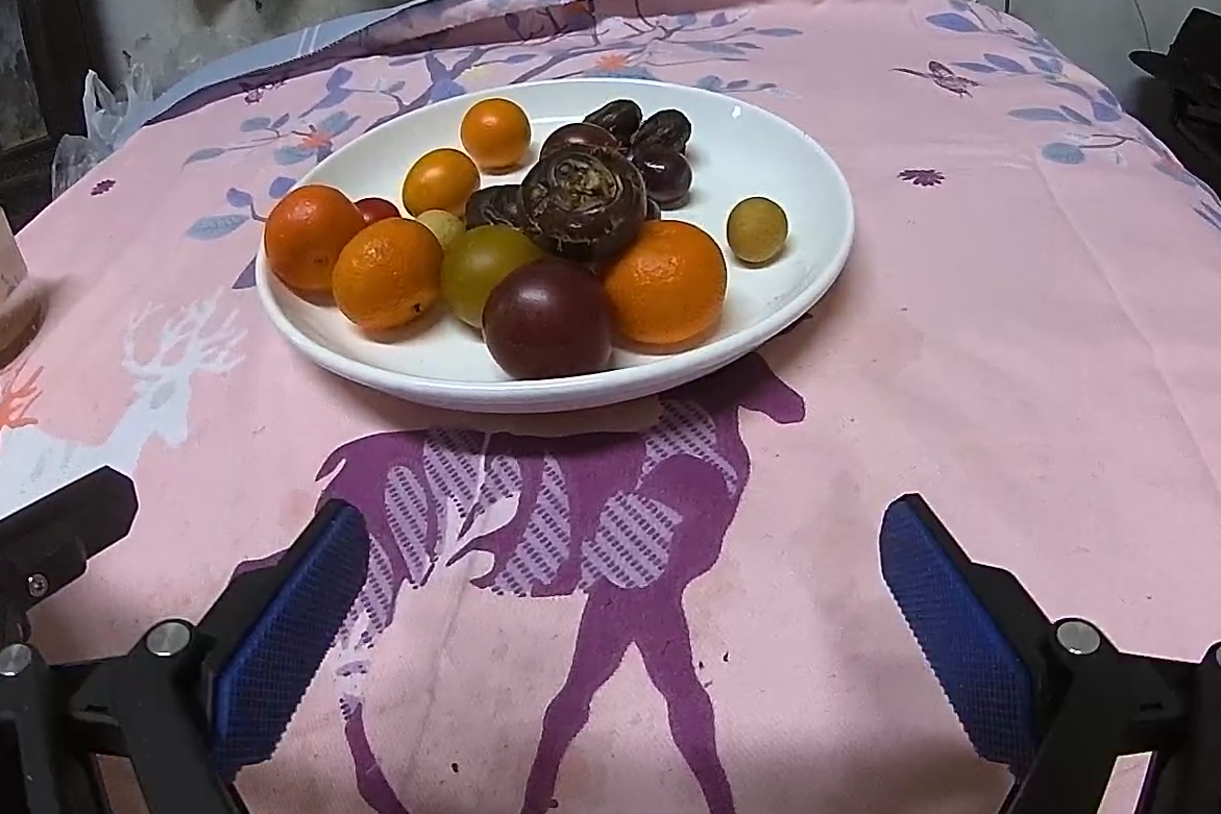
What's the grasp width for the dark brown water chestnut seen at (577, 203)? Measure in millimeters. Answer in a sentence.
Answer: For the dark brown water chestnut seen at (577, 203), the width is 40 mm.
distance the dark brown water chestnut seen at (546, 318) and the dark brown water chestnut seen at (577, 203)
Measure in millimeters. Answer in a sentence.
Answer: The vector from the dark brown water chestnut seen at (546, 318) to the dark brown water chestnut seen at (577, 203) has a length of 38 mm.
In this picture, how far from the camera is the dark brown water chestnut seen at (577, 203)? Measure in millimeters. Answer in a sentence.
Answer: The distance between the lens and the dark brown water chestnut seen at (577, 203) is 197 mm.
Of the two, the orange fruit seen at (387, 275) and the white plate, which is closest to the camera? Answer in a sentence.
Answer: Comparing the orange fruit seen at (387, 275) and the white plate, the smaller distance from the camera belongs to the orange fruit.
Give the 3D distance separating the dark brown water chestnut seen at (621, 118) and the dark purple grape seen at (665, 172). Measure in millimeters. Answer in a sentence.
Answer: A straight line from the dark brown water chestnut seen at (621, 118) to the dark purple grape seen at (665, 172) would be 63 mm long.
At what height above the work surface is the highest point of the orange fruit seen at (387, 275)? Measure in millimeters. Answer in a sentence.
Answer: The top of the orange fruit seen at (387, 275) is 47 mm above the work surface.
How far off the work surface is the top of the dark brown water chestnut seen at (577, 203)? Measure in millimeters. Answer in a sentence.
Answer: Measured up from the work surface, the highest point of the dark brown water chestnut seen at (577, 203) is at 66 mm.
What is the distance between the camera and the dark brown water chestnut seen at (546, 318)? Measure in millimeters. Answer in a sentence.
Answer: The photo places the dark brown water chestnut seen at (546, 318) at a depth of 187 mm.
